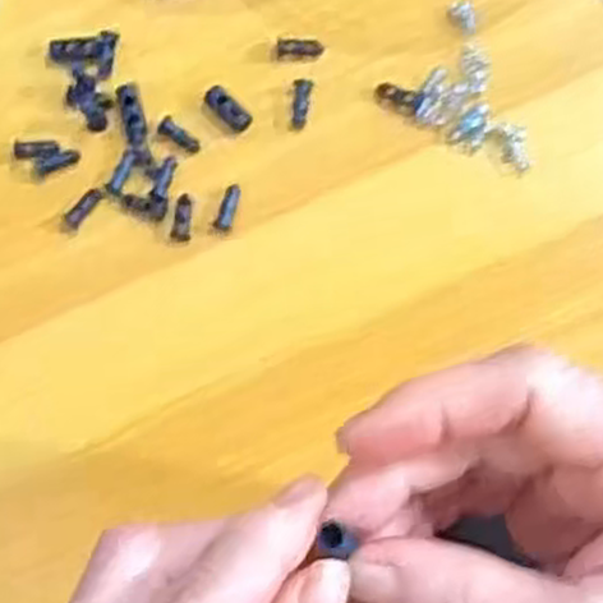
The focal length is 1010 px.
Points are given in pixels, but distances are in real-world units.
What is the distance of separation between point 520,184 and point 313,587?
0.599 ft

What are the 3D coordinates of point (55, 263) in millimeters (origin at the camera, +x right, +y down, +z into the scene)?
(-88, -14, 359)

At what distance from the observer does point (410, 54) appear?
36.6cm

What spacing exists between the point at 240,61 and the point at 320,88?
0.100ft

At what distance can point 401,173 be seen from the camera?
358 mm

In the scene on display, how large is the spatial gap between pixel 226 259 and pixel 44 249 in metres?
0.067

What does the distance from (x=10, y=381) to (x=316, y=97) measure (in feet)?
0.486

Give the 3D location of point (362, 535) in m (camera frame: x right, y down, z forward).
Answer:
(0.014, 0.055, 0.233)

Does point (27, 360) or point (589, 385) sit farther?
point (27, 360)

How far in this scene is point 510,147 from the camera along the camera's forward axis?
0.355 metres

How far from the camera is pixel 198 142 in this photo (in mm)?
363

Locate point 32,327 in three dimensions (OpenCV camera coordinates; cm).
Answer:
(-9.6, 0.9, 35.4)

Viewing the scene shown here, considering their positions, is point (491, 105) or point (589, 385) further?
point (491, 105)

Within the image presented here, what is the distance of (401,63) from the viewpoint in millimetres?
366

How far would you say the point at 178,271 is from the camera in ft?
1.165

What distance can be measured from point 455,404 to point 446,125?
0.162 m

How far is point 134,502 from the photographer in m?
0.340

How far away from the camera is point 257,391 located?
1.138ft

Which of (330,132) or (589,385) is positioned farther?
(330,132)

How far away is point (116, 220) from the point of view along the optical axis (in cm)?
36.2

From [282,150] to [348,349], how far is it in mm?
75
